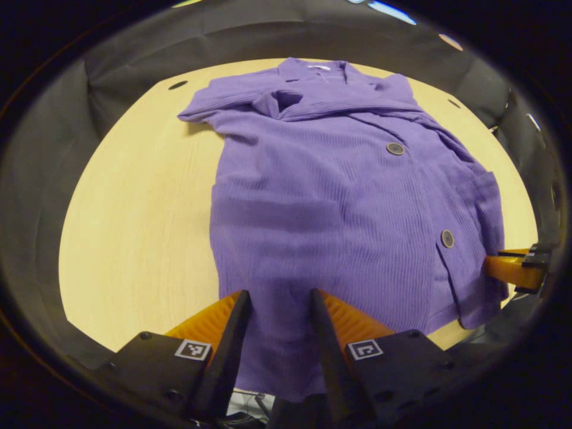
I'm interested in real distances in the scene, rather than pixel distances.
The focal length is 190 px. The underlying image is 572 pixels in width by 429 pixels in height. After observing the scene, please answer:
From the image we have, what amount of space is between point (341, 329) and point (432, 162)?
0.245m

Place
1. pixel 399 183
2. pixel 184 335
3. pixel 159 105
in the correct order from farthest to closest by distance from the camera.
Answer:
pixel 159 105
pixel 399 183
pixel 184 335

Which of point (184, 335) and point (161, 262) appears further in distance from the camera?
point (161, 262)

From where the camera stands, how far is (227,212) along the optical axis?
16.7cm

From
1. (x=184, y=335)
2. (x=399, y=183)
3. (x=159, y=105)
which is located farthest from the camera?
(x=159, y=105)

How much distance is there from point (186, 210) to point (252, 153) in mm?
98

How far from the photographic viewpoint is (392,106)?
8.48 inches

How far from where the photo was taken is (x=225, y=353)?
65 mm

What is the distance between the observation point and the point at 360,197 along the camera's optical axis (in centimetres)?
16.9

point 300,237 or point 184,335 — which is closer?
point 184,335

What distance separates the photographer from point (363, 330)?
0.270 feet

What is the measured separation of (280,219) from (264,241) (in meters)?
0.025

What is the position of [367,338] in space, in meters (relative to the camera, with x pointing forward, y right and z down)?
(0.075, 0.045, 0.075)

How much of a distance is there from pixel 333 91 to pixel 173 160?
274 millimetres

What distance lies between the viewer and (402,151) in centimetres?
18.8

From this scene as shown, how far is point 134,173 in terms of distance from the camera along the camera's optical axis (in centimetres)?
20.7

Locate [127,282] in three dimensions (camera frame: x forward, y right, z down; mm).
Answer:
(145, -178, 85)

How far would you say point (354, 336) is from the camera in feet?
0.256

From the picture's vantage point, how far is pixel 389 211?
16.0 centimetres

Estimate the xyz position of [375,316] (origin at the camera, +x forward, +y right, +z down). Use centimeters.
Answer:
(12.4, 7.5, 9.4)

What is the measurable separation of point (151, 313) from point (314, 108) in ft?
1.088

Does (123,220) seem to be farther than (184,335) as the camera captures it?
Yes
